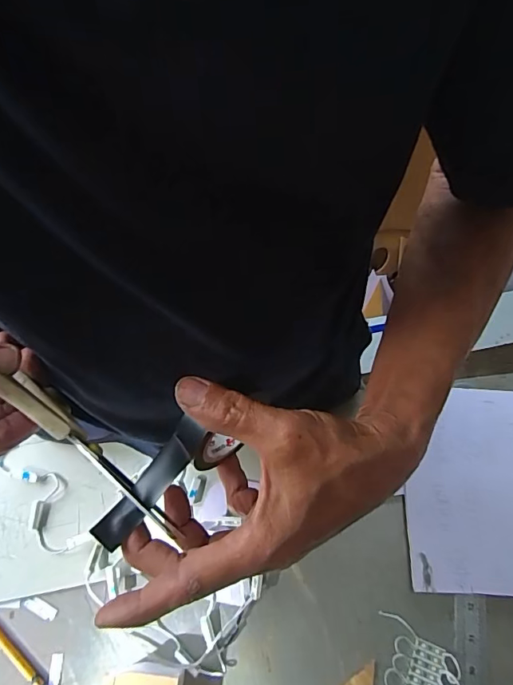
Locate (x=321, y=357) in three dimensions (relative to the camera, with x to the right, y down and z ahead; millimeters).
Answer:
(52, 12, 362)

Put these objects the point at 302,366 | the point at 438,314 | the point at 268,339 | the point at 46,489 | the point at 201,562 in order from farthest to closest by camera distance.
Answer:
the point at 46,489 → the point at 302,366 → the point at 268,339 → the point at 438,314 → the point at 201,562

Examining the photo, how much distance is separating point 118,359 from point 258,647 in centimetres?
28.8

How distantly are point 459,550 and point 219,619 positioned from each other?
0.23 metres

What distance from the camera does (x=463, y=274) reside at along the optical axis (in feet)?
0.95

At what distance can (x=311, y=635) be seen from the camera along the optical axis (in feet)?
1.28

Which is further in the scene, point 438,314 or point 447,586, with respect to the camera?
point 447,586

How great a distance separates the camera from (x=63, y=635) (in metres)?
0.39

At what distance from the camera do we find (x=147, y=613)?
21.2cm

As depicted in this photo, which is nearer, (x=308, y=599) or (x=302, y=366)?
(x=302, y=366)

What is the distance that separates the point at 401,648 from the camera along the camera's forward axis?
37.7cm

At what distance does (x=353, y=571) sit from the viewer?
41.1cm

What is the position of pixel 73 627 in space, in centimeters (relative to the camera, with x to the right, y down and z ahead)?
(-16.0, 25.0, 39.3)

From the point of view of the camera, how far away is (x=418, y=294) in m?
0.30

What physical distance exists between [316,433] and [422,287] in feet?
0.46

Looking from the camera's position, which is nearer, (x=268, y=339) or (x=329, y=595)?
(x=268, y=339)

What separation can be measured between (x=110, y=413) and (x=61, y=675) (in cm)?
24.5

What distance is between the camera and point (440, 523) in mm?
421

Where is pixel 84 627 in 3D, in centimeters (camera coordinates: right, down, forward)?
(-15.0, 25.0, 39.3)

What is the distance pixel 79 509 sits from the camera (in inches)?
17.03

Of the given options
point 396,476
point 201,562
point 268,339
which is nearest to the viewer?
point 201,562

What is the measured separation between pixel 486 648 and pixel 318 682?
15.2cm

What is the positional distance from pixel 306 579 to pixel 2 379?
1.018ft
